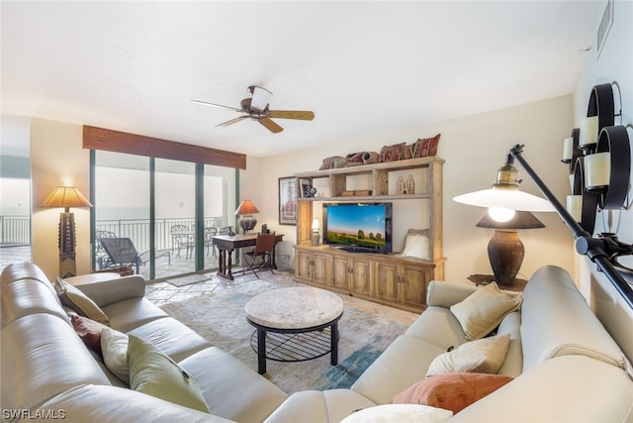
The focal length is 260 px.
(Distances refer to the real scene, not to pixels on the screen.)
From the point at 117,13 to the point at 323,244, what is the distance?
12.2 ft

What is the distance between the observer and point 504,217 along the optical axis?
1743 mm

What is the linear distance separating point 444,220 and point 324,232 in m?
1.86

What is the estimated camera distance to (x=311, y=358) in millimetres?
2182

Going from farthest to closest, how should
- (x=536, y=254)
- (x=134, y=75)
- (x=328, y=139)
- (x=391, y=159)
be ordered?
(x=328, y=139)
(x=391, y=159)
(x=536, y=254)
(x=134, y=75)

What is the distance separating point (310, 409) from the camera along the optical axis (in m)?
1.12

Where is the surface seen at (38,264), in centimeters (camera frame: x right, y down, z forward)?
(-377, 71, 348)

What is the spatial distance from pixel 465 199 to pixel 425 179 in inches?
95.6

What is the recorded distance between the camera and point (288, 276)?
487 centimetres

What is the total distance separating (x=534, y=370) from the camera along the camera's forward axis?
2.43 ft

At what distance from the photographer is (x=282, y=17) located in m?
1.61

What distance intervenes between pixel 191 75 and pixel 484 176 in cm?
339

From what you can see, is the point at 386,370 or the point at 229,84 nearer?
the point at 386,370

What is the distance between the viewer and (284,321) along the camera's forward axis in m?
1.99

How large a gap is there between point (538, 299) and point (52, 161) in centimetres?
542

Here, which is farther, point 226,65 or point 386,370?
point 226,65

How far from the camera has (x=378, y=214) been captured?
149 inches

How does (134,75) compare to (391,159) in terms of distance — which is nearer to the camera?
(134,75)

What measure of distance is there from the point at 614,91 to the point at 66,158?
5533mm

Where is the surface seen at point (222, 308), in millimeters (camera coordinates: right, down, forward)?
(-1231, 1264, 3354)

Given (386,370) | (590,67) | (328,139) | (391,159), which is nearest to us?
(386,370)

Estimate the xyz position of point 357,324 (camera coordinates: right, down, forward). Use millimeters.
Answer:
(462, 1269, 2895)

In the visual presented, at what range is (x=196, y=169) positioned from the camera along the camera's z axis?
504 centimetres
